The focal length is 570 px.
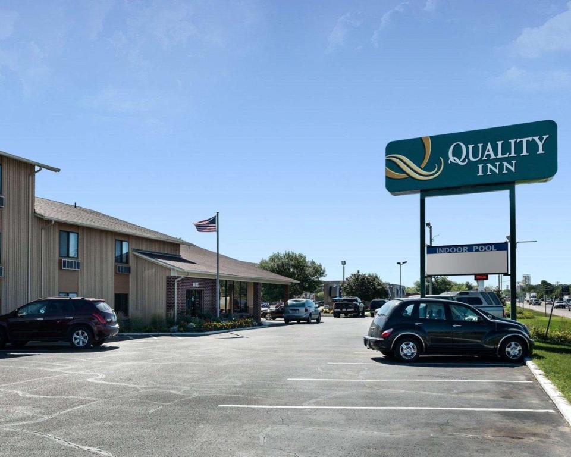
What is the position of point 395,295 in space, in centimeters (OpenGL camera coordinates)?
(1019, -621, -5331)

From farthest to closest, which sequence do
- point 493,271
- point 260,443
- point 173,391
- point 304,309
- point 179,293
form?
1. point 304,309
2. point 179,293
3. point 493,271
4. point 173,391
5. point 260,443

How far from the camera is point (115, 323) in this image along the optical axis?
19641mm

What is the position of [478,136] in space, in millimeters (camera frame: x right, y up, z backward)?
(7051, 3357, -20984)

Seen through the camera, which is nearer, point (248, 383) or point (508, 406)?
point (508, 406)

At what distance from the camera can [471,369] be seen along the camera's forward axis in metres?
13.0

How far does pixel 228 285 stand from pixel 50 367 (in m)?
24.1

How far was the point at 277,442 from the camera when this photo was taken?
6.73m

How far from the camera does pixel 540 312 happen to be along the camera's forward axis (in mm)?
70250

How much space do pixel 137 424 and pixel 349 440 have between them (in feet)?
9.24

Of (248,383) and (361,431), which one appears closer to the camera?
(361,431)

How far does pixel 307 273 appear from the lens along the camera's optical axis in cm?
7625

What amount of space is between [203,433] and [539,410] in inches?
196

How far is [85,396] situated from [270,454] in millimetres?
4682

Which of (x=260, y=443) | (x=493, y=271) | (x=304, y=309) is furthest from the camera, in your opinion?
(x=304, y=309)

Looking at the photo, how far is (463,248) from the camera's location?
20.8m

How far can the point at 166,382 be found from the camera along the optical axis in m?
11.1

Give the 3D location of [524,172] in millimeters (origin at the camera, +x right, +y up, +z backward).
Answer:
(8401, 1952, -20156)

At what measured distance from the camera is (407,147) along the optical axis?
2239cm

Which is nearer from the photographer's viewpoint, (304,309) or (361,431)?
(361,431)

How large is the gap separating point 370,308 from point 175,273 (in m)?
25.1

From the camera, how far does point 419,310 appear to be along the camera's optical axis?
14.6m

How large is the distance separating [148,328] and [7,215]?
786cm
